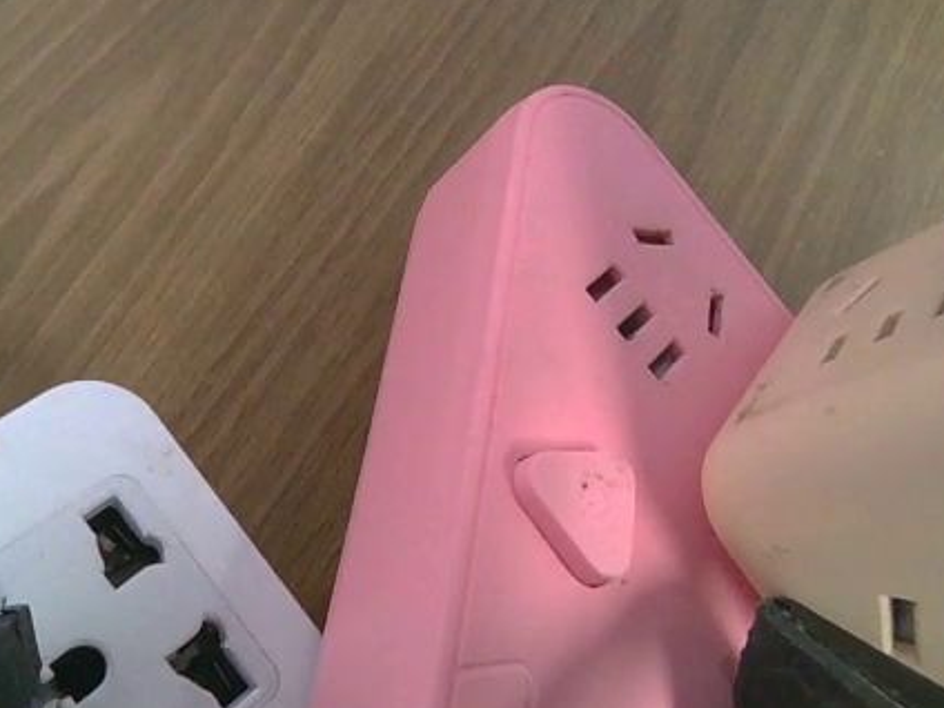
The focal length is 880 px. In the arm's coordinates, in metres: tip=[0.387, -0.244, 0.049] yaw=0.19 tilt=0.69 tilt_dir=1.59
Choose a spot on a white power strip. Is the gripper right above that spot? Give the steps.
White power strip: at (81, 568)
Spot straight below the gripper: (375, 667)
Gap right in the picture ≈ -0.035 m
Gap up in the picture ≈ 0.011 m
Picture right, in the arm's axes = (cos(yaw), sin(yaw)) = (cos(0.19), sin(0.19)) = (0.982, 0.189)
Picture up, in the arm's axes = (-sin(yaw), cos(yaw)) = (-0.189, 0.982)
Move = gap right × picture right + gap up × picture up = -0.035 × (0.982, 0.189) + 0.011 × (-0.189, 0.982) = (-0.036, 0.004) m
New position = tip + move = (0.387, -0.244) + (-0.036, 0.004) = (0.351, -0.240) m
Distance to move = √((-0.036)² + 0.004²) = 0.036 m
Lined up (within 0.02 m)? 0.036 ≥ 0.02, so no
